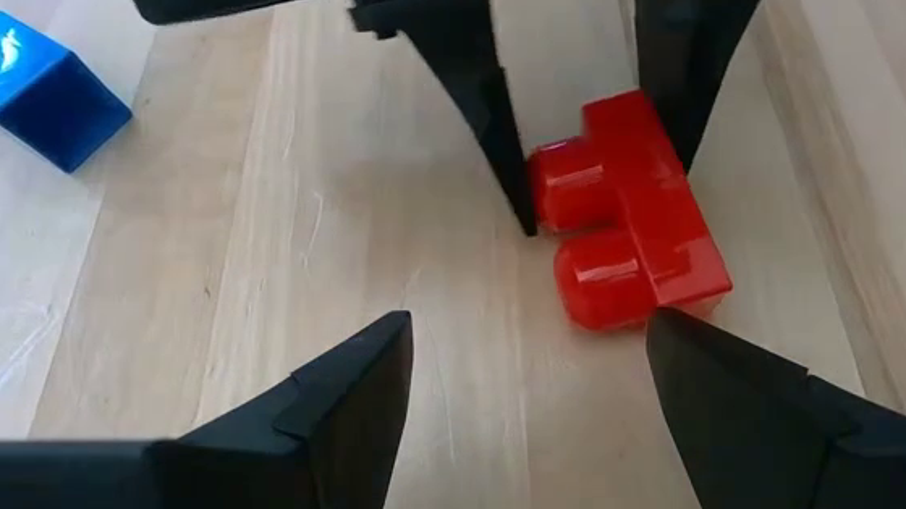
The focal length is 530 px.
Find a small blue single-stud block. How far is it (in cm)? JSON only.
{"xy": [28, 83], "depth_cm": 16.1}
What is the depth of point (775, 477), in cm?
6.7
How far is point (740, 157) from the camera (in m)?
0.18
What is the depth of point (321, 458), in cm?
6.4
